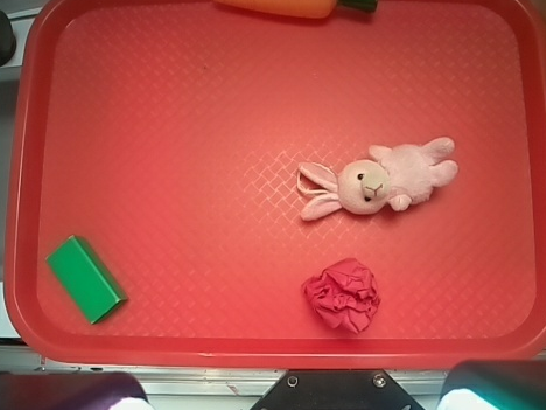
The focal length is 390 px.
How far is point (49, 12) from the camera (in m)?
0.293
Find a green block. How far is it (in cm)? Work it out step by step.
Pixel: (86, 278)
Endpoints: (61, 245), (110, 312)
Size in pixels = √((110 − 61)² + (312 − 245)²) = 83 px
Physical size ≈ 6.2 cm
Depth = focal length × physical size ÷ size in pixels = 390 × 6.2 ÷ 83 = 29.1 cm
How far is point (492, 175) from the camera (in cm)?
28.5
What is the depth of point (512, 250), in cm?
28.1
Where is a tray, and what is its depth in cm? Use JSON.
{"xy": [277, 349], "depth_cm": 27.1}
